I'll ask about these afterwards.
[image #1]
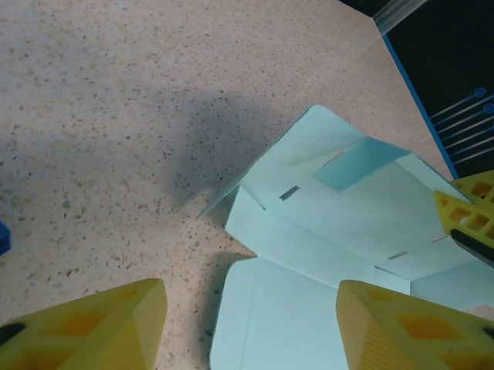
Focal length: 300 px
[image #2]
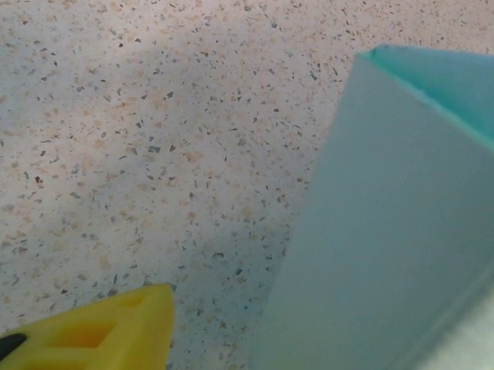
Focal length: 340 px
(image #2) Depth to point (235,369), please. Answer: about 0.126 metres
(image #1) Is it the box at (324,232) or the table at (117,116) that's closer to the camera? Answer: the table
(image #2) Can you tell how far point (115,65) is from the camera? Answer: about 0.146 metres
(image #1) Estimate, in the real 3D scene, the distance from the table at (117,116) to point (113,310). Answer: about 0.175 metres
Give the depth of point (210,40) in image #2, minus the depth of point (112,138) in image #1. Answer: -0.038 metres
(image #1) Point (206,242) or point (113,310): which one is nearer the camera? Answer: point (113,310)
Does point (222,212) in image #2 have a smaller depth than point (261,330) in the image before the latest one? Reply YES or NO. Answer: YES
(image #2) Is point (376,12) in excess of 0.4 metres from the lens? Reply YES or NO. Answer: NO
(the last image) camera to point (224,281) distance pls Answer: about 0.134 metres
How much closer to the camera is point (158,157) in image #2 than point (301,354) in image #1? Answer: 0.085 metres
